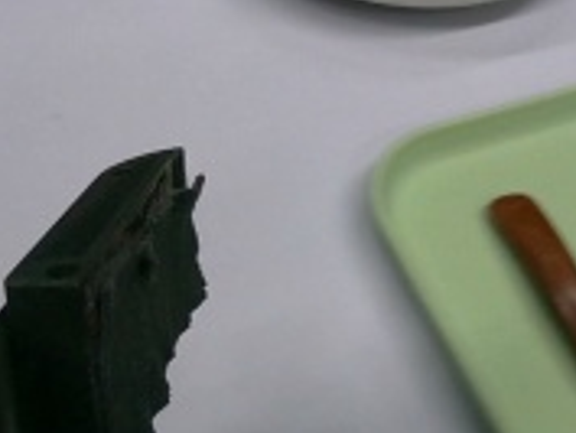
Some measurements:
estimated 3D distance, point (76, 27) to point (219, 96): 8.5cm.
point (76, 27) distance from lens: 32.2cm.
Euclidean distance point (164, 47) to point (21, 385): 25.5cm.
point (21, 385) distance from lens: 7.4cm.
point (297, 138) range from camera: 27.0cm.
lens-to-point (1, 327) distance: 7.4cm.
